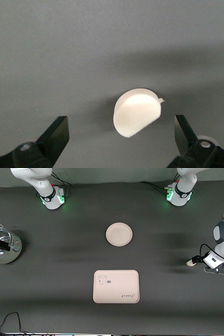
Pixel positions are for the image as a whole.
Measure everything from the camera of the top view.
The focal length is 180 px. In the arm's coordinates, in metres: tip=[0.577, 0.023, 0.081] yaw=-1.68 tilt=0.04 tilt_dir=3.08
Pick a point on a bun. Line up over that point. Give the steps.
Bun: pixel (137, 111)
Spot straight below the gripper: (125, 98)
Gap right in the image ≈ 0.015 m
Gap up in the image ≈ -0.015 m
Image right, in the arm's axes = (cos(yaw), sin(yaw)) = (cos(-1.68), sin(-1.68)) = (-0.109, -0.994)
Image up, in the arm's axes = (-sin(yaw), cos(yaw)) = (0.994, -0.109)
Move = gap right × image right + gap up × image up = 0.015 × (-0.109, -0.994) + (-0.015) × (0.994, -0.109) = (-0.017, -0.013) m
Goal = tip + move = (0.577, 0.023) + (-0.017, -0.013) = (0.560, 0.010) m
Length of the move = √((-0.017)² + (-0.013)²) = 0.021 m
Lined up before moving (within 0.02 m)? 0.021 ≥ 0.02, so no
